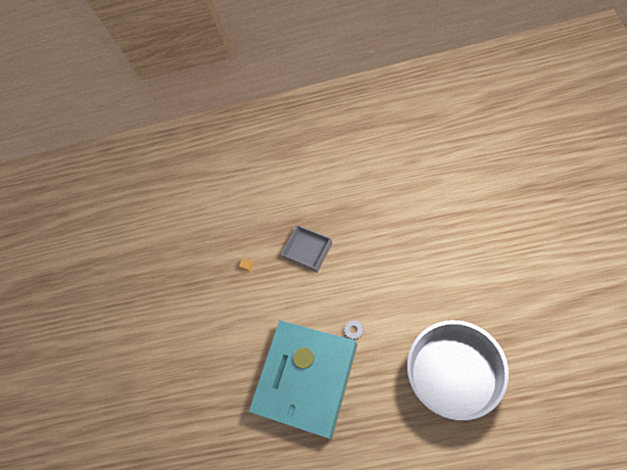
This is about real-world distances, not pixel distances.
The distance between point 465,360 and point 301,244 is 35.9 cm.
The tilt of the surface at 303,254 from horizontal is 0 deg.
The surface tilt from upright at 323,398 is 90 deg.
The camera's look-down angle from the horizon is 63 deg.
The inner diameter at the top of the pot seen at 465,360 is 13.6 cm.
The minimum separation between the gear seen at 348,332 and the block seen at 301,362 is 0.5 cm.
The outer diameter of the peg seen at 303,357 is 3.4 cm.
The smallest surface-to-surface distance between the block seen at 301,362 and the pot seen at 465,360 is 9.1 cm.
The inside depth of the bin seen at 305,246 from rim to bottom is 2.2 cm.
